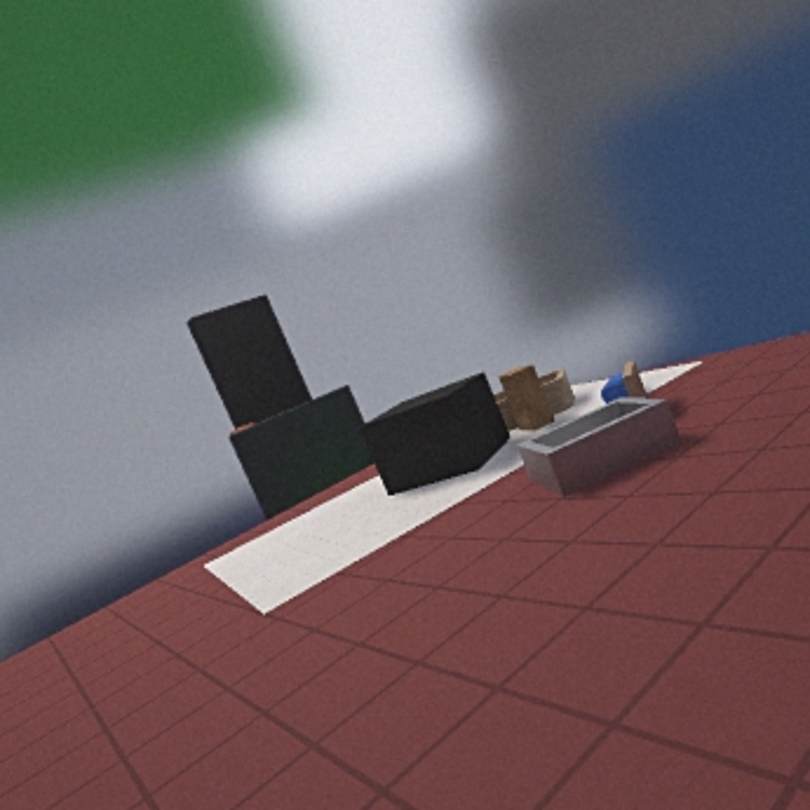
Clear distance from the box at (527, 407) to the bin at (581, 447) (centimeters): 15.1
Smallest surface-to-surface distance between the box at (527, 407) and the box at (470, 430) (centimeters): 1.6
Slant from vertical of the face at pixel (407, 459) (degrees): 0
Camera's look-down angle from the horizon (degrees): 5
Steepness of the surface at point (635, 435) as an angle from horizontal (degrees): 90
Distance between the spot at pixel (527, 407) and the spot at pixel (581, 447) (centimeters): 21.6
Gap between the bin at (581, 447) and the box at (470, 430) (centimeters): 9.9
